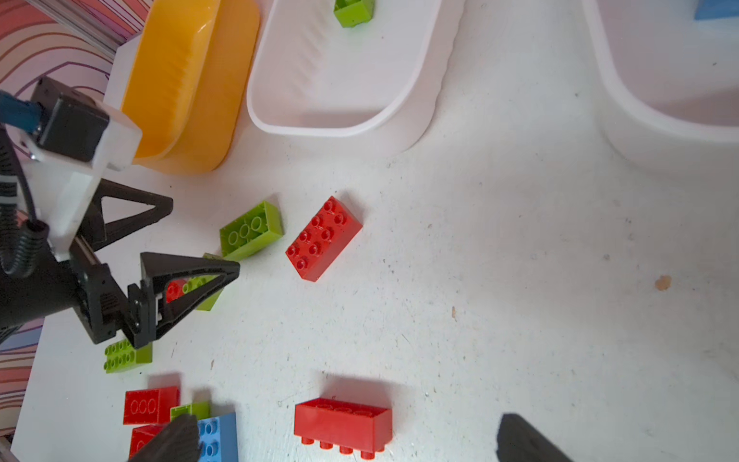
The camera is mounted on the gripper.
1. Tell me: the spot at pixel (296, 154) or the spot at pixel (407, 300), which is nearer the camera?
The spot at pixel (407, 300).
2. What's the z-distance of the spot at pixel (677, 424) from the camera? Use cm.
Around 16.8 centimeters.
3. What's the z-distance of the spot at pixel (196, 35) from the camera? Use cm.
Around 46.4 centimeters.
4. Please tell me the depth of the spot at pixel (523, 155) as seen from the camera. Use cm.
Around 23.3 centimeters.
5. Between the spot at pixel (296, 154) and the spot at pixel (677, 424), how far is it? Use cm.
Around 32.2 centimeters.
